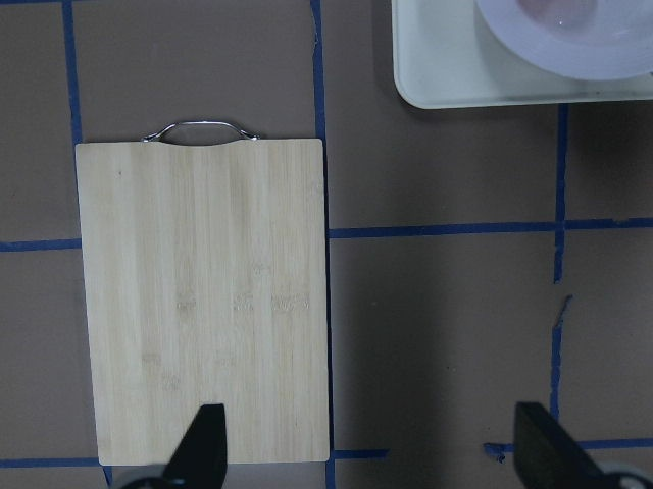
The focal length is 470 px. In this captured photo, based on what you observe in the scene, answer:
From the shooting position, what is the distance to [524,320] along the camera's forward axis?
0.489 m

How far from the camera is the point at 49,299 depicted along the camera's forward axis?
1.578ft

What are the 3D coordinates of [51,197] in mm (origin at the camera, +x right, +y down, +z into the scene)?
(-276, -49, 470)

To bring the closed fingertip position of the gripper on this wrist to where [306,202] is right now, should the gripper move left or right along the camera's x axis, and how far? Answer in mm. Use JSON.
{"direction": "left", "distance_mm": 34}

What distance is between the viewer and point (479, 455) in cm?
50.7

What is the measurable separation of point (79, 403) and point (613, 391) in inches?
22.18

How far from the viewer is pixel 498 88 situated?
1.505 ft

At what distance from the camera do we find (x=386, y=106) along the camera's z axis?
18.24 inches

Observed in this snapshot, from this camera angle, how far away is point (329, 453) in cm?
49.5

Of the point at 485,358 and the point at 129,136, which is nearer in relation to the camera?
the point at 129,136

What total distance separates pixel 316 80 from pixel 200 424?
1.282 feet

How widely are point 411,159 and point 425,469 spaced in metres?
0.329

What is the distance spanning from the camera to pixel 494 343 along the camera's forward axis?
1.614 feet

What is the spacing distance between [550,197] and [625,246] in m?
0.094

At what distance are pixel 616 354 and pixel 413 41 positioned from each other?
38.2cm

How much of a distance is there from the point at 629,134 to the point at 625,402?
0.919 ft

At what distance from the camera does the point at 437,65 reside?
1.495 feet

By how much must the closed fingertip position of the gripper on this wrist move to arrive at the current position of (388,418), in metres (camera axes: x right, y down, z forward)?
(0.050, 0.125, 0.341)

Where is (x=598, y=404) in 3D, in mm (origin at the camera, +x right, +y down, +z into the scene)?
(286, 169, 501)

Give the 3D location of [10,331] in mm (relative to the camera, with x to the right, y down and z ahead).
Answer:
(-328, 88, 485)

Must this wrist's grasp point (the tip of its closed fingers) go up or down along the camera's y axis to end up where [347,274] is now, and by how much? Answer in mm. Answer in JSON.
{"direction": "up", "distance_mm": 29}

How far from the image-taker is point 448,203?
475mm

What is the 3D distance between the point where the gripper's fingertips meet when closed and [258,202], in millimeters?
326

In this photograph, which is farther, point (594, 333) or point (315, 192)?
point (594, 333)
